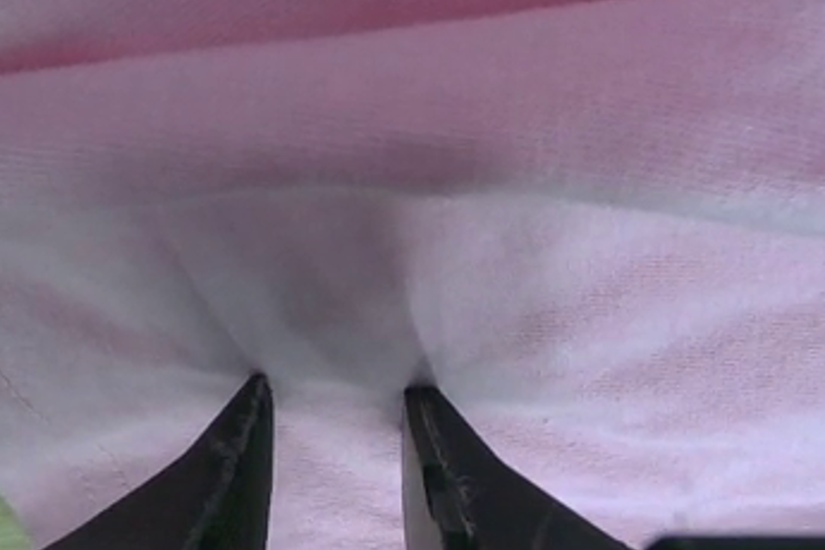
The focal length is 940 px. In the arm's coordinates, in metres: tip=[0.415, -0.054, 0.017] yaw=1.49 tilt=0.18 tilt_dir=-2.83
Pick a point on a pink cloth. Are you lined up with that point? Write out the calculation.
Pink cloth: at (630, 72)
Going straight down, the gripper lands at: (342, 400)
Gap right in the picture ≈ 0.034 m
Gap up in the picture ≈ 0.059 m
Picture right, in the arm's axes = (cos(yaw), sin(yaw)) = (cos(1.49), sin(1.49)) = (0.081, 0.997)
Picture up, in the arm's axes = (-sin(yaw), cos(yaw)) = (-0.997, 0.081)
Move = gap right × picture right + gap up × picture up = 0.034 × (0.081, 0.997) + 0.059 × (-0.997, 0.081) = (-0.056, 0.039) m
Target = tip + move = (0.415, -0.054) + (-0.056, 0.039) = (0.359, -0.015) m
Distance to move = √((-0.056)² + 0.039²) = 0.068 m
Lined up (within 0.02 m)? 0.068 ≥ 0.02, so no
